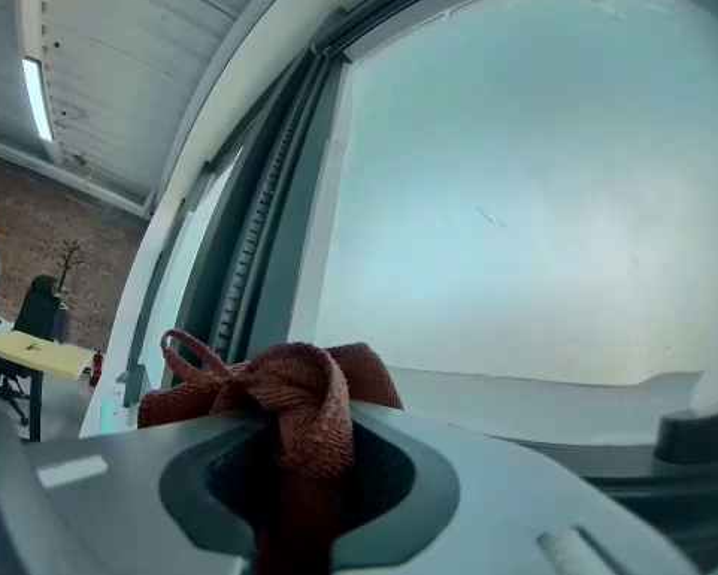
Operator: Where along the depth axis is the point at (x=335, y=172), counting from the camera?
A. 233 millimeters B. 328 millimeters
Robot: B. 328 millimeters
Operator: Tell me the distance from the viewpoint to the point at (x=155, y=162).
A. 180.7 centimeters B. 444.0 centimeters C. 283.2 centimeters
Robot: A. 180.7 centimeters
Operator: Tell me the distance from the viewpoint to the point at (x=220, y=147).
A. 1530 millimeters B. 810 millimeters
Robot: A. 1530 millimeters
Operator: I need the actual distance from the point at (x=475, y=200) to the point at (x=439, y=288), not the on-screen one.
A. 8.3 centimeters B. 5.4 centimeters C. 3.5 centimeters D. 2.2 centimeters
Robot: A. 8.3 centimeters
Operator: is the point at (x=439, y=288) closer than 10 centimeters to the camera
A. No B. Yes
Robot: A. No
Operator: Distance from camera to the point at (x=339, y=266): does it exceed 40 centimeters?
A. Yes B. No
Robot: B. No
